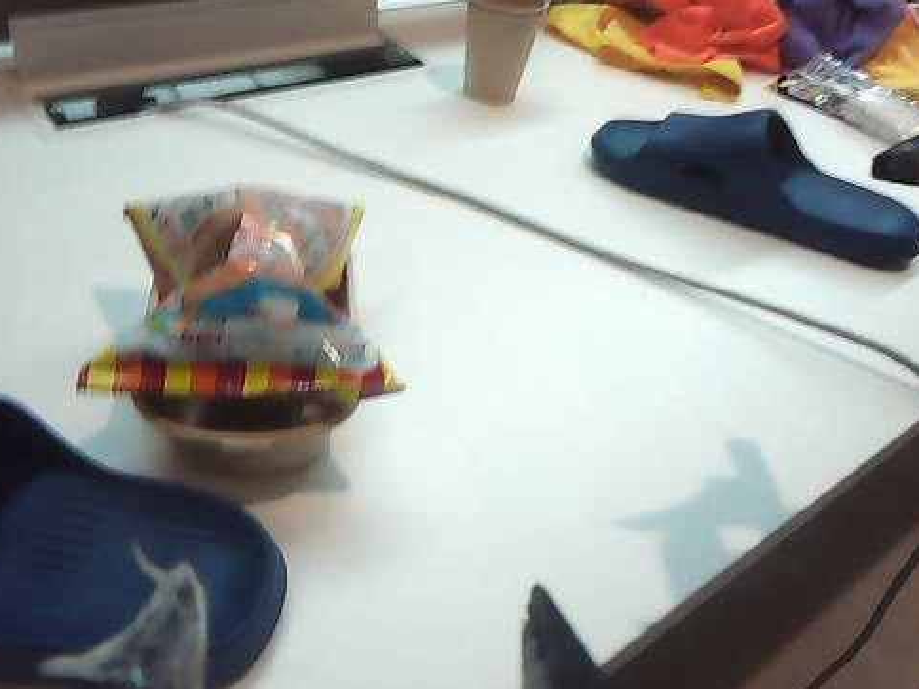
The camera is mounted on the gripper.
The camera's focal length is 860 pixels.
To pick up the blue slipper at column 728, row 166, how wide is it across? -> 10.2 cm
